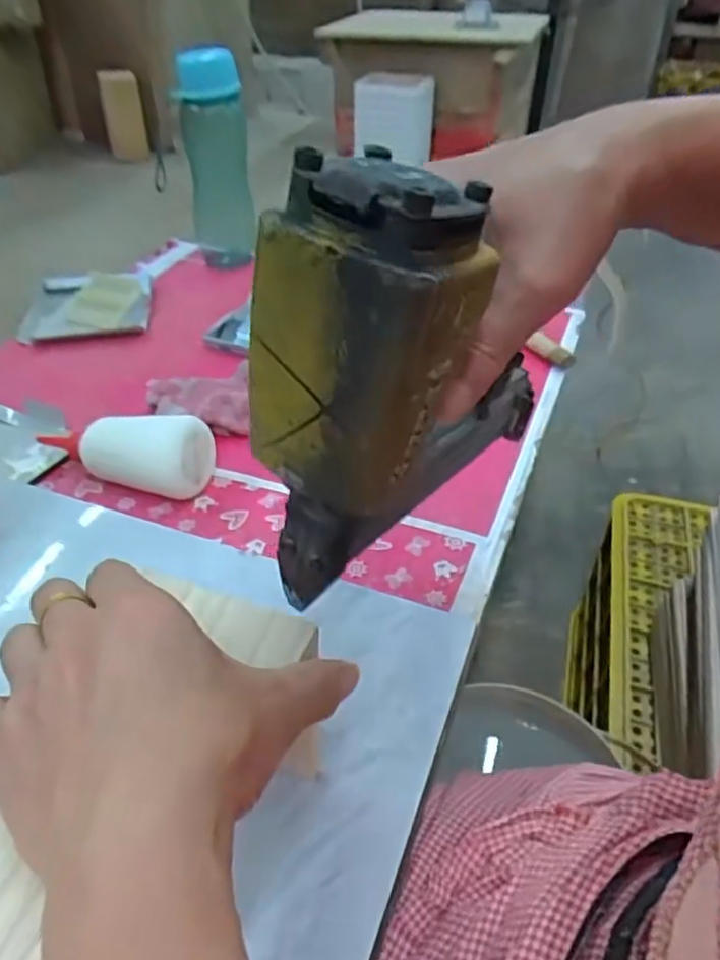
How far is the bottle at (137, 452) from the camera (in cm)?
55.4
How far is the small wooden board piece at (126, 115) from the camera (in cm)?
122.8
